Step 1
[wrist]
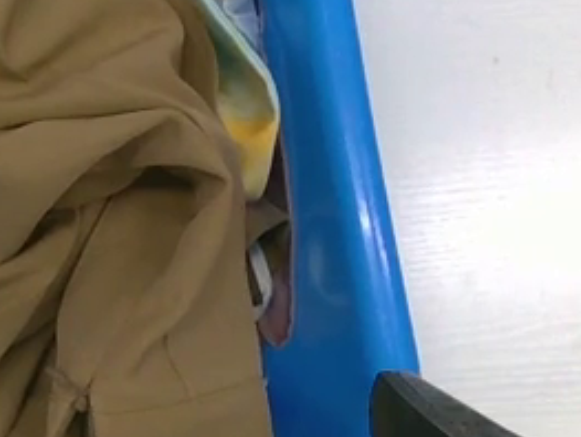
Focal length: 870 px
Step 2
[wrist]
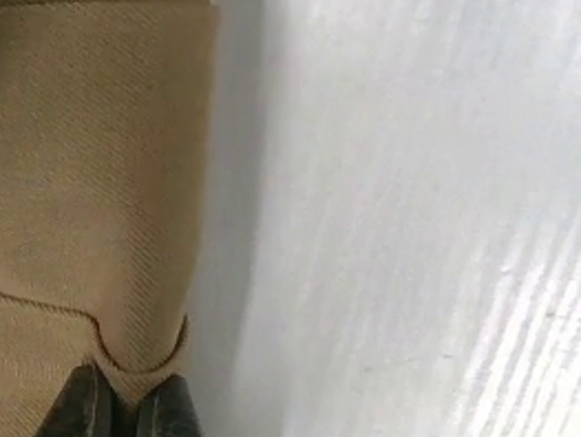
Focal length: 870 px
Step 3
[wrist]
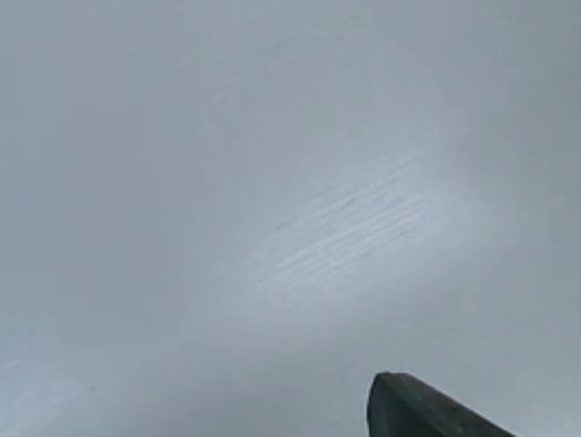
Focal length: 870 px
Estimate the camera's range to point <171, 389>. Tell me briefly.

In camera coordinates, point <171, 389> has a depth of 37.4 cm.

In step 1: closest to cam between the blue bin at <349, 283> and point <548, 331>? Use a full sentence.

The nearer to the camera, of the blue bin at <349, 283> and point <548, 331>, is the blue bin at <349, 283>.

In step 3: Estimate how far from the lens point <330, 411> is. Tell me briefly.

The distance from the camera to point <330, 411> is 38.6 cm.

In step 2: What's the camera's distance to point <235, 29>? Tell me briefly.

Point <235, 29> sits 17.0 cm from the camera.

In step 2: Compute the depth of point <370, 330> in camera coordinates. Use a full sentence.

Relative to the camera, point <370, 330> sits at a depth of 17.7 cm.

